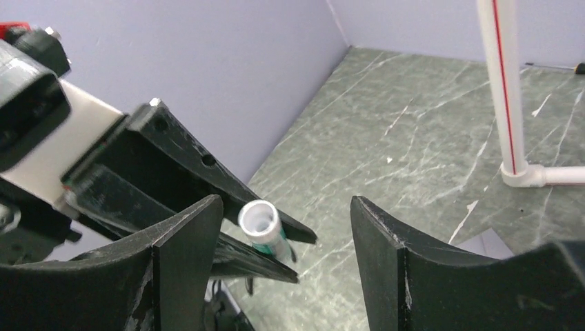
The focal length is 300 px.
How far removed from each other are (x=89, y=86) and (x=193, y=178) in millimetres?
529

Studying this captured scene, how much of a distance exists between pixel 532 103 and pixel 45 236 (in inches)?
26.58

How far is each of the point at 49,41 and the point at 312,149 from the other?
639 millimetres

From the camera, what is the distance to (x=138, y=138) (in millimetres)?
162

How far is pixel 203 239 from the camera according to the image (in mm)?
121

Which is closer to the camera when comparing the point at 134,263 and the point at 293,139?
the point at 134,263

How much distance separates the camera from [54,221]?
0.760ft

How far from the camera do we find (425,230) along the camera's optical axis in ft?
1.649

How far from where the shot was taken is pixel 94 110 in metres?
0.160

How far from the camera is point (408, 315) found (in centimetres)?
7.3

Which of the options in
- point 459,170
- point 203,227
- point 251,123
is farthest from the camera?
point 251,123

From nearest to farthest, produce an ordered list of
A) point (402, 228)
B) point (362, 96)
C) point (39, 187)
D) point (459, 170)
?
1. point (402, 228)
2. point (39, 187)
3. point (459, 170)
4. point (362, 96)

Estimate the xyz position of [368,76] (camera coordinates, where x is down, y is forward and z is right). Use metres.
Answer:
(-0.224, 0.767, 0.182)

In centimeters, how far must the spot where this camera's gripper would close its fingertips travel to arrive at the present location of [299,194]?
55.5

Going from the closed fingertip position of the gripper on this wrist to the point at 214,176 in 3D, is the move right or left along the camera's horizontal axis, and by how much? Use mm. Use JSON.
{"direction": "left", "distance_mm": 43}

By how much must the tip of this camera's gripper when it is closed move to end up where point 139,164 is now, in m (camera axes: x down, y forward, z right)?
(-0.018, 0.016, -0.083)

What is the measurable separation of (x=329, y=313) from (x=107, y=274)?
53.1cm

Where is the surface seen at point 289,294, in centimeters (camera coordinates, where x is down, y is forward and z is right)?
(25.6, 58.5, -1.7)

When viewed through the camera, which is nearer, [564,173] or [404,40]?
[564,173]

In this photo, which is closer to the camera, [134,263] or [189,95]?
[134,263]

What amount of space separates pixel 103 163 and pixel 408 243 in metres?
0.150

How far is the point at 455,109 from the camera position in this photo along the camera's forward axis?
22.95 inches

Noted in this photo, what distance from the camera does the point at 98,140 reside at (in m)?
0.161

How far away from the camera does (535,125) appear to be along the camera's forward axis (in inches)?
19.21

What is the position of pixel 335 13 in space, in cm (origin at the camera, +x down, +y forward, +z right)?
(-41.4, 81.9, 10.4)

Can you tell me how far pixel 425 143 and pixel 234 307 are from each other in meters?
0.520

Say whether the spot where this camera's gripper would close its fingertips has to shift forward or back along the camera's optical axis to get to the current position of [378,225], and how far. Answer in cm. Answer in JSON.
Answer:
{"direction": "back", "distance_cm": 4.9}
